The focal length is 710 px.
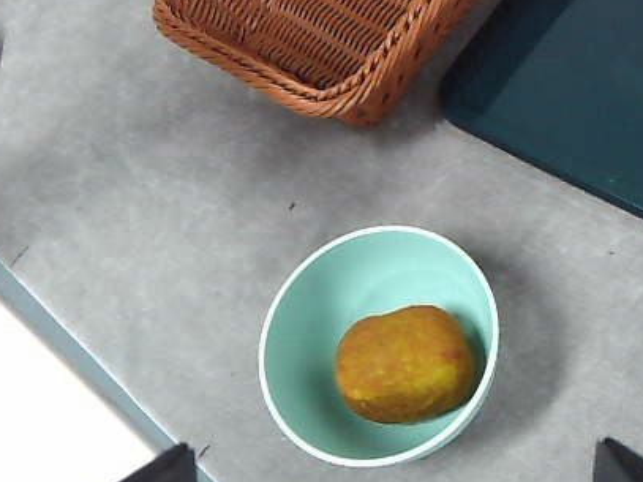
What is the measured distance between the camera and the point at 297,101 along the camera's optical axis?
407mm

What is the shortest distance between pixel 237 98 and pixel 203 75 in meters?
0.04

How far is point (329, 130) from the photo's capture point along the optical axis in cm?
47.1

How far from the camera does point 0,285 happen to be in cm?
52.9

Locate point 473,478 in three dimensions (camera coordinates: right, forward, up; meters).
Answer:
(0.074, 0.337, -0.116)

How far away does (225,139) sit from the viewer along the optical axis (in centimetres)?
50.4

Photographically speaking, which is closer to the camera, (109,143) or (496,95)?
(496,95)

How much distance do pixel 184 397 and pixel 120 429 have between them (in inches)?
1.70

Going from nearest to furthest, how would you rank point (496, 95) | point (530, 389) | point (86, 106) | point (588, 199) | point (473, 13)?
point (530, 389)
point (588, 199)
point (496, 95)
point (473, 13)
point (86, 106)

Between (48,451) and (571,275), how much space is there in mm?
324

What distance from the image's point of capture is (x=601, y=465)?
0.11 m

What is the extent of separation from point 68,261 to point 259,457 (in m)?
0.21

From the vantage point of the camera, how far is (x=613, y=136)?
0.38m

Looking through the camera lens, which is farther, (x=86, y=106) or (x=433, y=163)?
(x=86, y=106)

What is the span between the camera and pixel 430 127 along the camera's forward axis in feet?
1.44

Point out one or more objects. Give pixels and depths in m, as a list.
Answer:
- small golden-brown oval fruit [406,362]: 0.330 m

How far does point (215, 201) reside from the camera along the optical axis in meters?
0.48

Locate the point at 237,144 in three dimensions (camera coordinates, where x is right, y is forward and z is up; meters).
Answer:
(-0.056, 0.497, 0.065)
